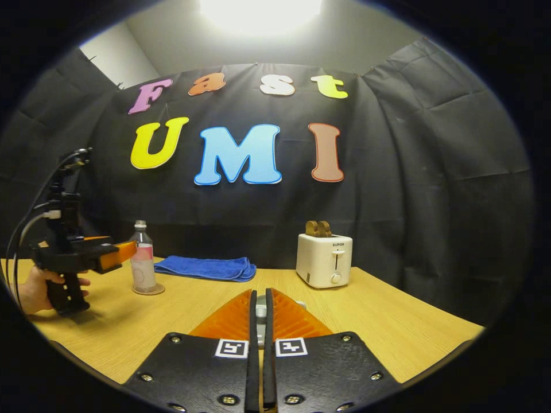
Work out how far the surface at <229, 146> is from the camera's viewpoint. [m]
0.702 metres.
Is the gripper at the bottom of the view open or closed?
It looks closed or nearly closed, with its two jaws close together.
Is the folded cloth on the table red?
No, the cloth on the table is blue.
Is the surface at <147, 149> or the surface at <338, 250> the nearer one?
The surface at <338, 250>.
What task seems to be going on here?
It looks like a demonstration of handling tabletop items with grippers, with one on the left held by a hand near the bottle, though the exact goal isn't clear.
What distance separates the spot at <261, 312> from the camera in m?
0.099 metres.
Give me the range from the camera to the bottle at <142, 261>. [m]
0.299 metres.
